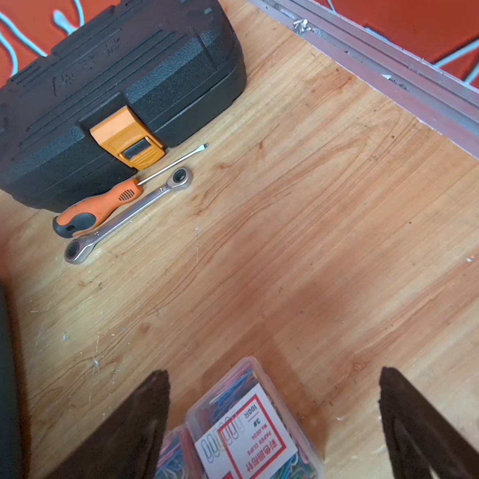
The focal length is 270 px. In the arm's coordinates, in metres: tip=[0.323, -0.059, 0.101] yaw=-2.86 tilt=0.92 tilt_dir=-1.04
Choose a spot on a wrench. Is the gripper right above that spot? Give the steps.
Wrench: pixel (80, 247)
Where the gripper would land: (319, 374)
Gap right in the picture ≈ -0.212 m
Gap up in the picture ≈ 0.094 m
Picture right, in the arm's axes = (cos(yaw), sin(yaw)) = (cos(-2.86), sin(-2.86)) = (-0.961, -0.278)
Picture up, in the arm's axes = (-sin(yaw), cos(yaw)) = (0.278, -0.961)
Move = gap right * picture right + gap up * picture up = -0.212 * (-0.961, -0.278) + 0.094 * (0.278, -0.961) = (0.230, -0.031) m
Goal = tip + move = (0.323, -0.059) + (0.230, -0.031) = (0.553, -0.090) m
Distance to move = sqrt(0.230^2 + (-0.031)^2) = 0.232 m
Lined up (within 0.02 m)? 0.232 >= 0.02, so no
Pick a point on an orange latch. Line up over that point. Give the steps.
Orange latch: pixel (121, 134)
Where the gripper would land: (319, 374)
Gap right in the picture ≈ -0.146 m
Gap up in the picture ≈ 0.165 m
Picture right, in the arm's axes = (cos(yaw), sin(yaw)) = (cos(-2.86), sin(-2.86)) = (-0.961, -0.278)
Picture up, in the arm's axes = (-sin(yaw), cos(yaw)) = (0.278, -0.961)
Move = gap right * picture right + gap up * picture up = -0.146 * (-0.961, -0.278) + 0.165 * (0.278, -0.961) = (0.186, -0.118) m
Goal = tip + move = (0.323, -0.059) + (0.186, -0.118) = (0.509, -0.177) m
Distance to move = sqrt(0.186^2 + (-0.118)^2) = 0.220 m
Lined up before the move (within 0.02 m)? 0.220 >= 0.02, so no
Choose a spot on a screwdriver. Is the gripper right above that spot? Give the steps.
Screwdriver: pixel (89, 212)
Where the gripper would land: (319, 374)
Gap right in the picture ≈ -0.198 m
Gap up in the picture ≈ 0.119 m
Picture right, in the arm's axes = (cos(yaw), sin(yaw)) = (cos(-2.86), sin(-2.86)) = (-0.961, -0.278)
Picture up, in the arm's axes = (-sin(yaw), cos(yaw)) = (0.278, -0.961)
Move = gap right * picture right + gap up * picture up = -0.198 * (-0.961, -0.278) + 0.119 * (0.278, -0.961) = (0.223, -0.059) m
Goal = tip + move = (0.323, -0.059) + (0.223, -0.059) = (0.546, -0.118) m
Distance to move = sqrt(0.223^2 + (-0.059)^2) = 0.231 m
Lined up (within 0.02 m)? 0.231 >= 0.02, so no
